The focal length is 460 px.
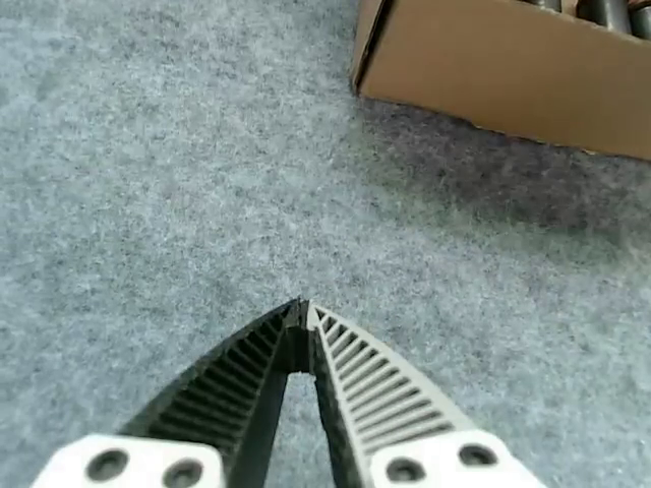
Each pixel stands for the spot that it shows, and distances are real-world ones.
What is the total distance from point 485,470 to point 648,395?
13.0 cm

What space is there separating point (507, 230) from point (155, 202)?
126mm

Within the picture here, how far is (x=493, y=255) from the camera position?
16.8 cm

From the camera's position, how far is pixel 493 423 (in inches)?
5.97

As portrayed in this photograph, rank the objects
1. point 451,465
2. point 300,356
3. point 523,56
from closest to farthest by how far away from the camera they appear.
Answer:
point 451,465
point 300,356
point 523,56

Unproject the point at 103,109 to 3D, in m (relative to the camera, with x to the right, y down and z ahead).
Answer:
(-0.076, -0.046, 0.158)

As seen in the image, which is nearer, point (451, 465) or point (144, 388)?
point (451, 465)

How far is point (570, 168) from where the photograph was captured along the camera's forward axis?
0.600ft

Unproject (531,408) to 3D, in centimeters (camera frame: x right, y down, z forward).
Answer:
(6.9, 5.6, 15.5)

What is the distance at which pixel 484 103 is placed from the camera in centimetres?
16.6

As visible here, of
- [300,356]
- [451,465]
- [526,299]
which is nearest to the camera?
[451,465]

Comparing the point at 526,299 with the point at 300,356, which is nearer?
the point at 300,356

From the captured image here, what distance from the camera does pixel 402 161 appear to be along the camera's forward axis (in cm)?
17.2

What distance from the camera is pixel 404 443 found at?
7.9cm

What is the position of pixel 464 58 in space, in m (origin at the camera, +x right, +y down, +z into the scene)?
(0.043, -0.058, 0.145)

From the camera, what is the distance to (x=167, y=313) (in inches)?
5.67

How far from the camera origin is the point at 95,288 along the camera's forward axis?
143 mm

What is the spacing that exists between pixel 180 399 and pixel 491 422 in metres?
0.108

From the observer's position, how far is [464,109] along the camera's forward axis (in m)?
0.171

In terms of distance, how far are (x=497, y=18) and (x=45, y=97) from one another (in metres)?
0.146

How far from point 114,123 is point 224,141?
37 mm

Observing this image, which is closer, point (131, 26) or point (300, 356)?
point (300, 356)

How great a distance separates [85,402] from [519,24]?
164 millimetres
